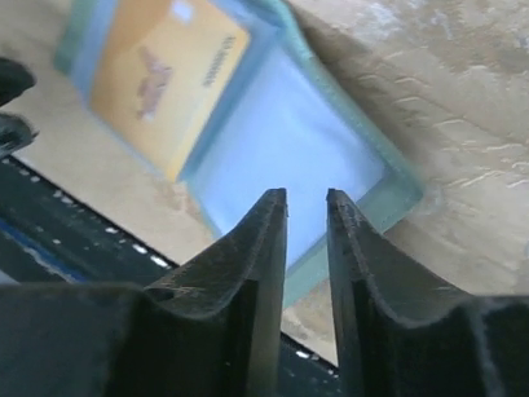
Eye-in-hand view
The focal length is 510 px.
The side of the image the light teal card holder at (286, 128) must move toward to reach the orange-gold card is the left.
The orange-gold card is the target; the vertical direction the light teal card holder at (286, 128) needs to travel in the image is up.
